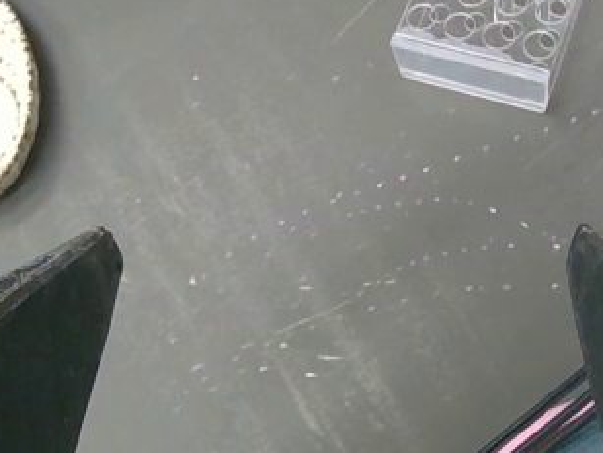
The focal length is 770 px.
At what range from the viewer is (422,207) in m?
0.362

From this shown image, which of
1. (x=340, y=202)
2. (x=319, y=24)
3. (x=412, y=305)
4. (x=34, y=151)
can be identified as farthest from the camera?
(x=34, y=151)

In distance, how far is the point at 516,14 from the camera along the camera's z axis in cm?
34.1

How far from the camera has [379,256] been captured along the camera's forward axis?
0.362 metres

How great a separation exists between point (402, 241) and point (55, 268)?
25.0 cm

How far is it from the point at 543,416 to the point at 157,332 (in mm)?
186

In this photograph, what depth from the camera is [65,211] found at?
1.364ft

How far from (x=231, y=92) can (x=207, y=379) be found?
0.148 meters

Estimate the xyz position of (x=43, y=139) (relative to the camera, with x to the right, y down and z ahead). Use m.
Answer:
(-0.142, -0.049, 0.432)

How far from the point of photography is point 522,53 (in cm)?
33.4

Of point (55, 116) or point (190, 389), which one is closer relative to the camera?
point (190, 389)

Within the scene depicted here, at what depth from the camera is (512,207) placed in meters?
0.350

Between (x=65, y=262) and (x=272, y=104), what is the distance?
0.917 ft

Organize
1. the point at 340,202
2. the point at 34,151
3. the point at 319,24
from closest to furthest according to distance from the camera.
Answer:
the point at 340,202 < the point at 319,24 < the point at 34,151

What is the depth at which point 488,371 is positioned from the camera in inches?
13.19

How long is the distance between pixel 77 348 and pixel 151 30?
12.98 inches

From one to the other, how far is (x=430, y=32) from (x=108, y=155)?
18.5 centimetres

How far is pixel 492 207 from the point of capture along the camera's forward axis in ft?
1.158

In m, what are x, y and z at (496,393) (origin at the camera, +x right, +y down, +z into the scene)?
(0.084, 0.071, 0.332)

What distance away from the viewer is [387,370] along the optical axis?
0.347m

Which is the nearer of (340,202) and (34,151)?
(340,202)

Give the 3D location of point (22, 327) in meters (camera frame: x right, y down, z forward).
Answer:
(-0.039, 0.014, 0.114)

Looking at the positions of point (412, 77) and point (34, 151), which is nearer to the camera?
point (412, 77)
